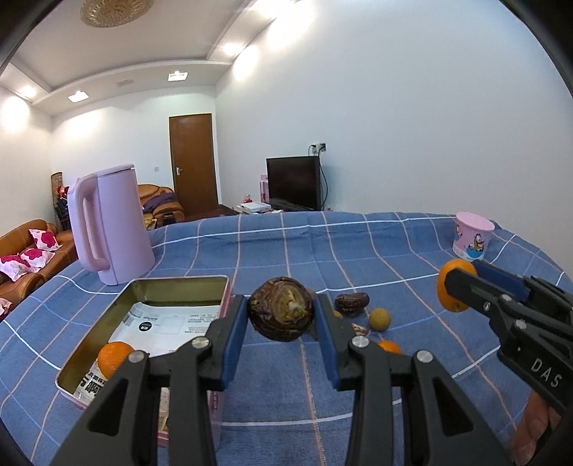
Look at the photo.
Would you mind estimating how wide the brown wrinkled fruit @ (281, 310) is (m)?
0.035
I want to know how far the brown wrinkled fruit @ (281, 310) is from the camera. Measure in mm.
109
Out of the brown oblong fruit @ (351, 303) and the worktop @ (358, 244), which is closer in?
brown oblong fruit
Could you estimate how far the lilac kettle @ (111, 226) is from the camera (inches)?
11.8
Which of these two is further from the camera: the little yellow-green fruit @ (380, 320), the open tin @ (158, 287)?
open tin
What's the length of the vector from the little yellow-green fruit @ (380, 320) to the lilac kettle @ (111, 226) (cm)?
42.9
